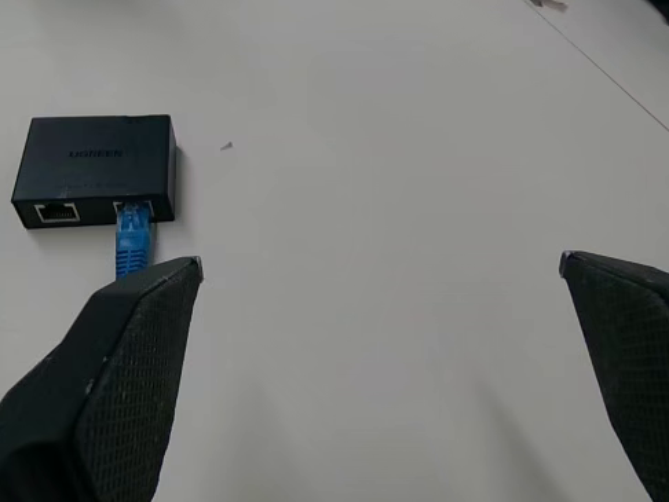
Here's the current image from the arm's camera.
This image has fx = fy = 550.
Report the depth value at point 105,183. 197 millimetres
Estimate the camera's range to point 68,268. 200 millimetres
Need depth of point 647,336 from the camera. 77 millimetres
